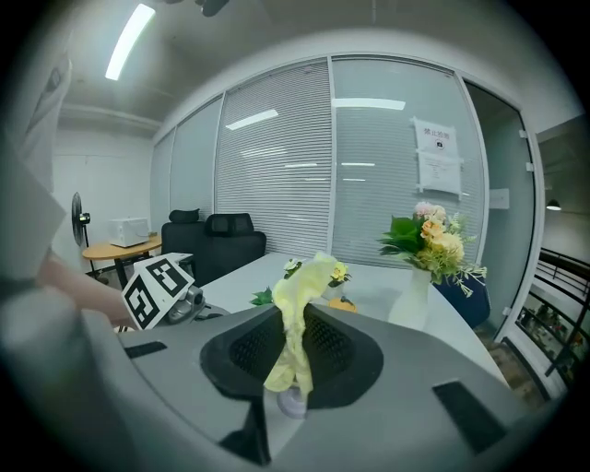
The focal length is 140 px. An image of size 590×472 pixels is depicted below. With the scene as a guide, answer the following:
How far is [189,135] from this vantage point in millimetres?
1370

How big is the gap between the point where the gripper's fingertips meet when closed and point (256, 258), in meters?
0.907

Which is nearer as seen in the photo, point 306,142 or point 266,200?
point 306,142

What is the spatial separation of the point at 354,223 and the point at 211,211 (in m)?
1.341

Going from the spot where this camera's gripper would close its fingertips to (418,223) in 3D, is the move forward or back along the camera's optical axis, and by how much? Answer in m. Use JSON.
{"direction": "forward", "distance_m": 0.144}

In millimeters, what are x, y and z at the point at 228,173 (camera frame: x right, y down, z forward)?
(-612, -578, 1166)

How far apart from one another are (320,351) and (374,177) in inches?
37.33

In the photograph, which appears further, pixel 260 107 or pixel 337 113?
pixel 260 107

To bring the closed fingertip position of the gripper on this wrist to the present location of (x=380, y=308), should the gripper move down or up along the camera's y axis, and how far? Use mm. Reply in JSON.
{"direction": "down", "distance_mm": 204}

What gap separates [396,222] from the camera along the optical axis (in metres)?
0.259

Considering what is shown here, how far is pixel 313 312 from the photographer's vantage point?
0.292ft

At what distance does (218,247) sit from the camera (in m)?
0.951

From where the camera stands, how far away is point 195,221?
128.5cm

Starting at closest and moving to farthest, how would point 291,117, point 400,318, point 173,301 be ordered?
point 173,301
point 400,318
point 291,117

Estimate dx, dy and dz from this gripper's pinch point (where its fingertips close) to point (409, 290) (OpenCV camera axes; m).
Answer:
(0.300, 0.087, 0.172)

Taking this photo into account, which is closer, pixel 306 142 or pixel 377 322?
pixel 377 322

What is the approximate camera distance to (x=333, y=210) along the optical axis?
34.45 inches

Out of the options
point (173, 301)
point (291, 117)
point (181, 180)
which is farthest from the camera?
point (181, 180)

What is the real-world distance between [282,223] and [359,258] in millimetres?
592

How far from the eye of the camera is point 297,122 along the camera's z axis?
2.850 ft

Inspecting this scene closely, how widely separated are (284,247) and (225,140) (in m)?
1.192

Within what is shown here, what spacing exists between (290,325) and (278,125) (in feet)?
4.099

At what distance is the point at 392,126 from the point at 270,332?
1161 mm

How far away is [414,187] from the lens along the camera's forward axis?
0.674 metres

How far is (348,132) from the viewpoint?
765 millimetres

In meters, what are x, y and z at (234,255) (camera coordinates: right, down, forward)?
(-0.423, 0.144, 0.945)

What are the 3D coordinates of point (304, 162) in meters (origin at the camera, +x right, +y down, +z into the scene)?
(0.075, -0.508, 0.901)
